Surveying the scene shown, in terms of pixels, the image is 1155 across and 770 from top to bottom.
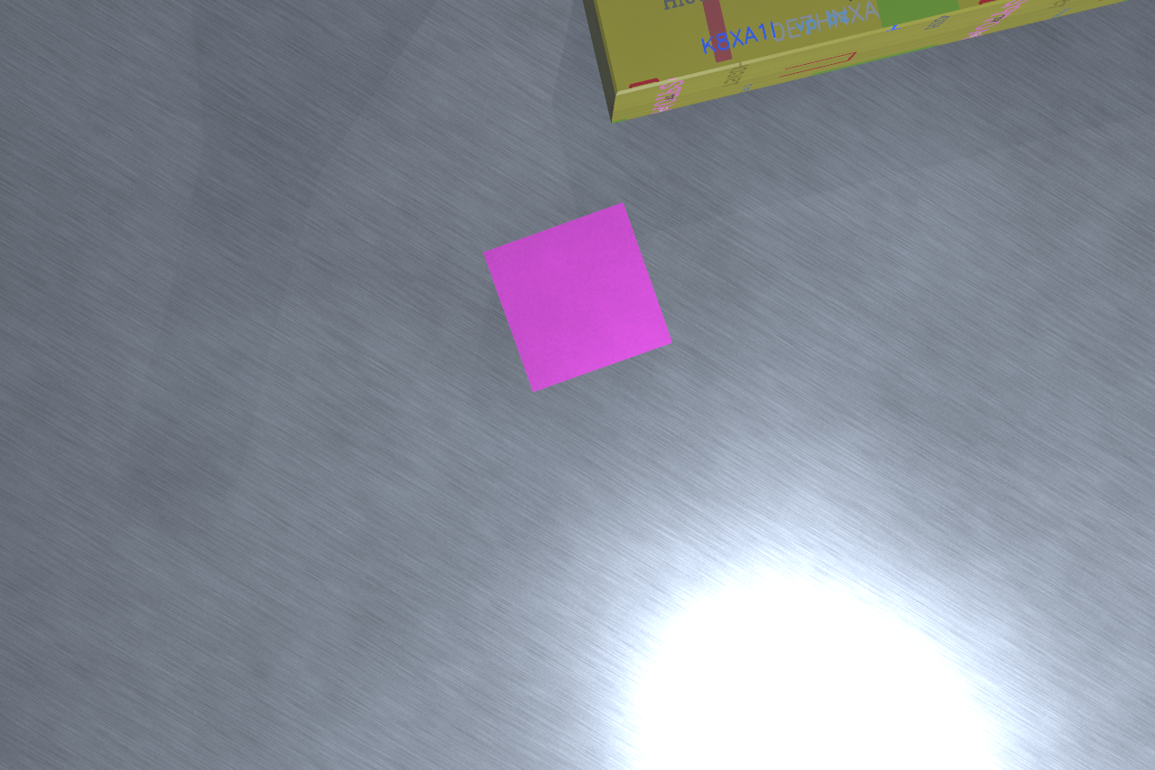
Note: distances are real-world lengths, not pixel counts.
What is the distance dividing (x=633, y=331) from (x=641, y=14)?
0.297 ft

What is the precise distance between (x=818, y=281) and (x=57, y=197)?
0.818 feet

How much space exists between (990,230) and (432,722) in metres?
0.245

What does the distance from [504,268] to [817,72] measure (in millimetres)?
123

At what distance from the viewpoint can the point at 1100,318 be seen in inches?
11.42

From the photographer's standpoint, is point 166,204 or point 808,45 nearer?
point 808,45

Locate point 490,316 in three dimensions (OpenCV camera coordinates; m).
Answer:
(-0.028, -0.022, 0.290)

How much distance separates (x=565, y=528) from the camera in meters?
0.293

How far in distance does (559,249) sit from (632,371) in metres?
0.059

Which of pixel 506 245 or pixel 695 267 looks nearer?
pixel 506 245

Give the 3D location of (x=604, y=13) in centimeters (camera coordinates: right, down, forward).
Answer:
(0.8, -10.6, 25.3)

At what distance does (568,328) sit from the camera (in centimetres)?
24.9

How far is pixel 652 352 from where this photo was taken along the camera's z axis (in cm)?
29.0

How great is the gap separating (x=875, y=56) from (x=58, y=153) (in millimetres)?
264

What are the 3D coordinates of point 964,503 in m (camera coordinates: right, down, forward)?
(0.128, 0.039, 0.293)

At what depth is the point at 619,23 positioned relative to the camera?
0.253 meters

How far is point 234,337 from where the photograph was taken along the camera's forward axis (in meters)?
0.290

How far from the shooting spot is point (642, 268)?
0.248 metres

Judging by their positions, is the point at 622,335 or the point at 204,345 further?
the point at 204,345

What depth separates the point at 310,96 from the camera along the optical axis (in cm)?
28.7

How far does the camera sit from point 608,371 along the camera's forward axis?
0.291 m
